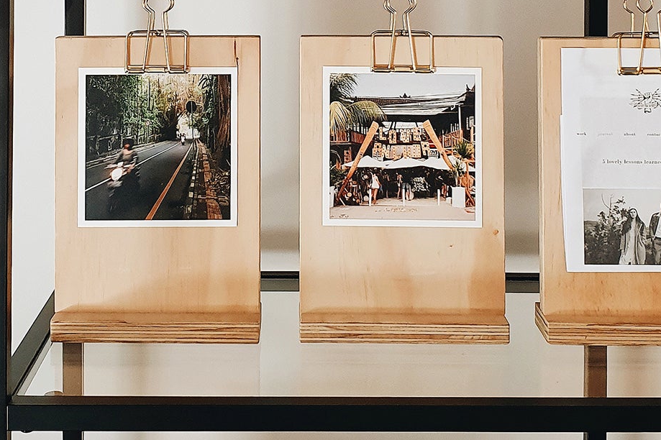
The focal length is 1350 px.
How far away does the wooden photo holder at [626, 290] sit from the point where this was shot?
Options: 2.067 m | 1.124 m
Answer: 1.124 m
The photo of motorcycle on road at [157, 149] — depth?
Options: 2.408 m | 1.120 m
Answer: 1.120 m
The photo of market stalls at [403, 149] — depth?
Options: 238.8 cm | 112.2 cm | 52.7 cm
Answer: 112.2 cm
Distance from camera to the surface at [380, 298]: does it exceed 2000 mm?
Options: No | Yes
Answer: No
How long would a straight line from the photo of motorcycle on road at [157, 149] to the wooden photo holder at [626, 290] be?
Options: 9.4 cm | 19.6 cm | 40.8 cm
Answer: 40.8 cm
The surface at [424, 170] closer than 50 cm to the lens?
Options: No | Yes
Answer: No
